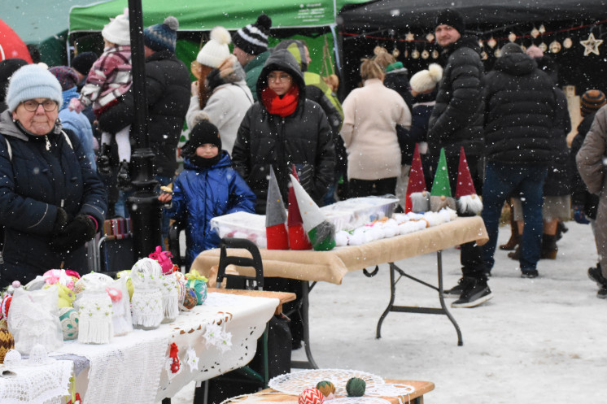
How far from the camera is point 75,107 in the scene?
680 cm

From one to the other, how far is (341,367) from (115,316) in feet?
8.43

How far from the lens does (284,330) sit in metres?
4.33

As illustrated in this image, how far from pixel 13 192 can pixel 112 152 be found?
2953 millimetres

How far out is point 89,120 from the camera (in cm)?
758

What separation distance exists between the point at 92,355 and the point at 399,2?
826 centimetres

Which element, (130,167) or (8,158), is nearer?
(8,158)

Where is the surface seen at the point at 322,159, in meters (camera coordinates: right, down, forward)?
(0.13, -0.28, 6.20)

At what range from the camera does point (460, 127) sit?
754cm

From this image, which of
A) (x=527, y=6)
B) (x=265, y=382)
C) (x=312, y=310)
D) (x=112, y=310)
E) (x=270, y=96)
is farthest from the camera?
(x=527, y=6)

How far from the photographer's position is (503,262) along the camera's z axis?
351 inches

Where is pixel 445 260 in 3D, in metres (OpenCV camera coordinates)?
(1.41, 0.58, 9.19)

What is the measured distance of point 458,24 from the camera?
23.4 feet

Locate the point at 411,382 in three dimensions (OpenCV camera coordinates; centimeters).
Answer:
(43, 72, 374)

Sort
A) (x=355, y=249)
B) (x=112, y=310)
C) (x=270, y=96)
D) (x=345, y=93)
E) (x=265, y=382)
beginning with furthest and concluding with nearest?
(x=345, y=93) > (x=270, y=96) > (x=355, y=249) > (x=265, y=382) > (x=112, y=310)

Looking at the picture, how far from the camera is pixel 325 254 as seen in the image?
474 cm

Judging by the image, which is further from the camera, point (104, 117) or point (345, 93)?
point (345, 93)

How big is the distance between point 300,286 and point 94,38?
8.11m

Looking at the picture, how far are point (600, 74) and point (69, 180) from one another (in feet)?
29.1

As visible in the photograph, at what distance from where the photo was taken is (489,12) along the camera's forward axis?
32.5 feet

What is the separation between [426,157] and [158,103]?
11.1ft

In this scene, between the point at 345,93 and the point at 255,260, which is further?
the point at 345,93

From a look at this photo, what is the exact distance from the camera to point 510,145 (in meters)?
7.60
